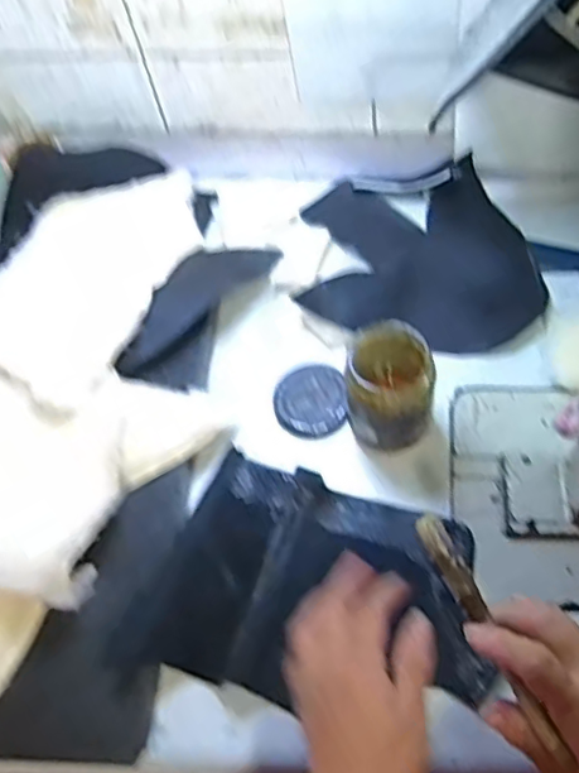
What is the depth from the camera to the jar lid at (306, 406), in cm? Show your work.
Edge pixels: (272, 400), (347, 400)
Real size across the view ~ 6.1 cm
Apparent size = 347 - 272 = 75 px
Focal length ~ 720 px
Depth = focal length * real size / apparent size = 720 * 6.1 / 75 = 58.6 cm
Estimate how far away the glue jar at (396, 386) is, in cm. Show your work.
Edge pixels: (390, 319), (390, 452)
Real size across the view ~ 10.0 cm
Apparent size = 452 - 319 = 133 px
Depth = focal length * real size / apparent size = 720 * 10.0 / 133 = 54.1 cm
